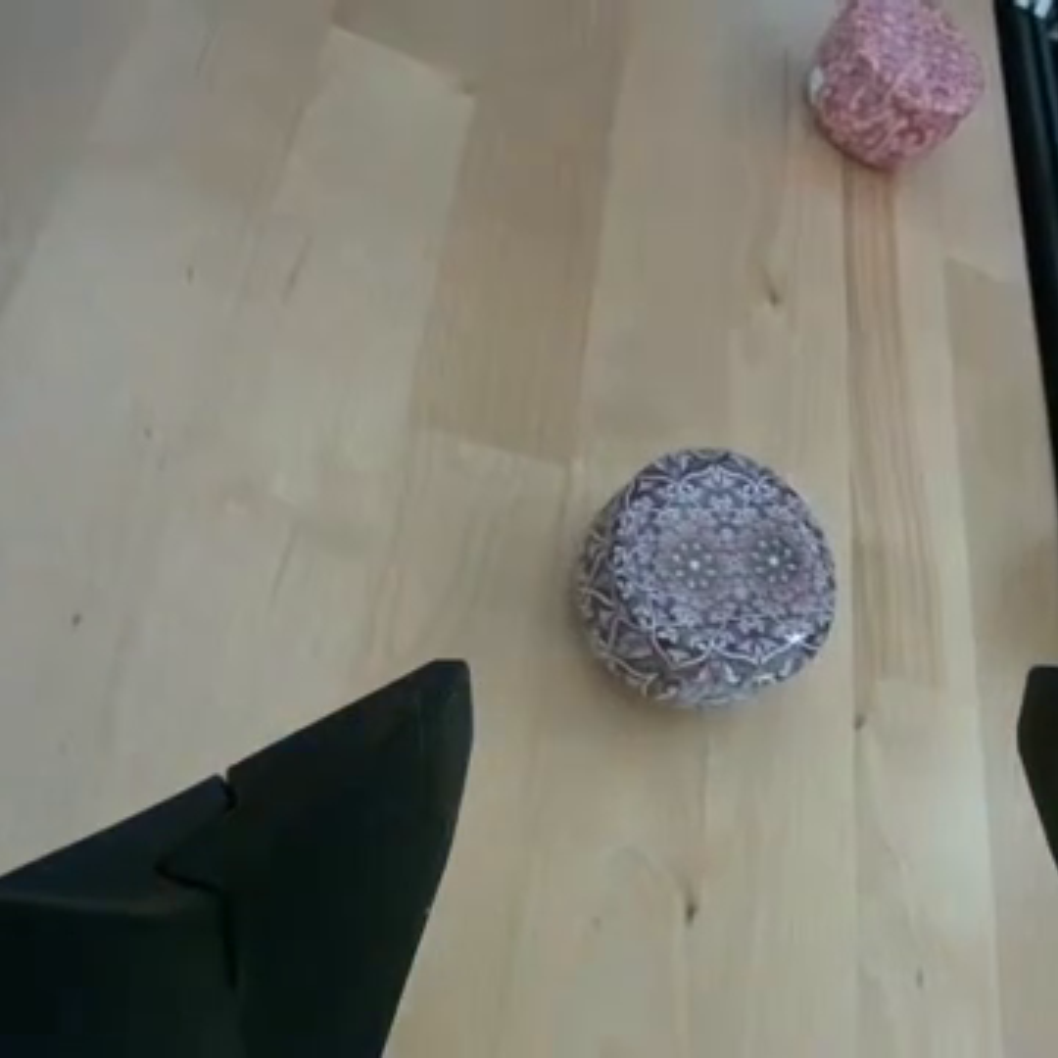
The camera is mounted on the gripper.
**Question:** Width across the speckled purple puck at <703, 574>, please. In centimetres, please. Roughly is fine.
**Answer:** 7 centimeters, roughly.

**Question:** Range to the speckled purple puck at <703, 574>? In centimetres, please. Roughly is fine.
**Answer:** The depth is 23 centimeters.

